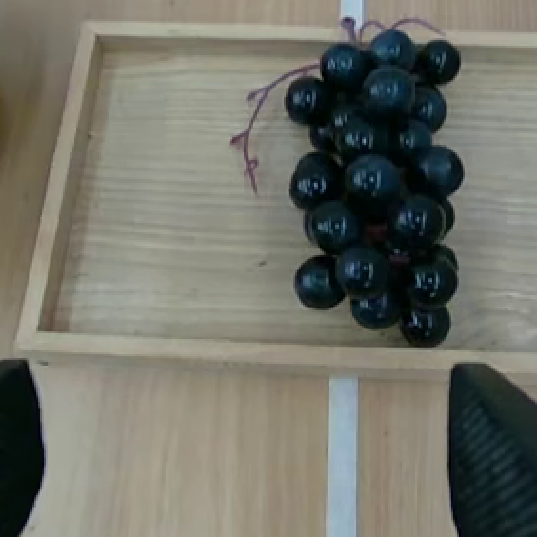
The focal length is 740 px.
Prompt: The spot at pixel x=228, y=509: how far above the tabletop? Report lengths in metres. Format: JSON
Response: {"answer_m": 0.000}

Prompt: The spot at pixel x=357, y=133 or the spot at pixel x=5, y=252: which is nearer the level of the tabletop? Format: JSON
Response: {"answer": "spot at pixel x=5, y=252"}

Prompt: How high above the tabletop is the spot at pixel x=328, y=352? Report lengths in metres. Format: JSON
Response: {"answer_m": 0.022}

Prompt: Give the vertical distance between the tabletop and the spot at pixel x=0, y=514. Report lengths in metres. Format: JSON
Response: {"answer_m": 0.207}

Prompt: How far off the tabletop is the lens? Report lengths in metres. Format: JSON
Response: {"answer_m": 0.317}

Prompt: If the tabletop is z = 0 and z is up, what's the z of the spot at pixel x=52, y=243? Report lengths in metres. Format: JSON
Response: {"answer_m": 0.024}

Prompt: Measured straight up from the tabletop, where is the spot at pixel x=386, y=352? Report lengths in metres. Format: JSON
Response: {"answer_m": 0.023}

